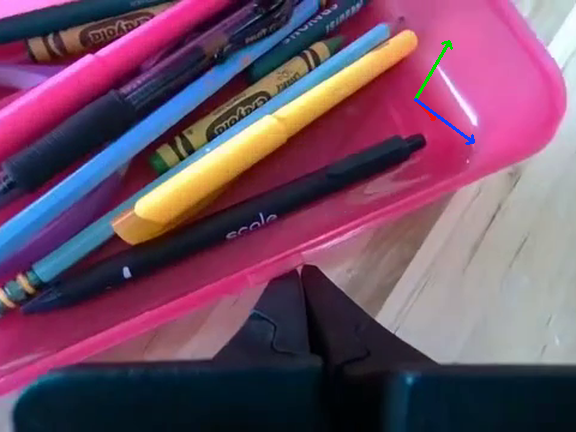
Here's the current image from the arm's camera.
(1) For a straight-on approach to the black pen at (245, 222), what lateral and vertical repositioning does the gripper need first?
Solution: 1.8 centimetres to the left / 1.2 centimetres up.
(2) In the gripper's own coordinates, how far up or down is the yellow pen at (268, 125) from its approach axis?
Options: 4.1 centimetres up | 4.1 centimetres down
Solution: 4.1 centimetres up
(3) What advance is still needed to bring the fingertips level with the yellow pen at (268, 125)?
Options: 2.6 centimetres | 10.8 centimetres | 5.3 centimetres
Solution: 2.6 centimetres
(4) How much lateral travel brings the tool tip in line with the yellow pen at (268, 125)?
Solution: 1.1 centimetres to the left.
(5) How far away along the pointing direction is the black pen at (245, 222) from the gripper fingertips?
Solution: 1.9 centimetres.
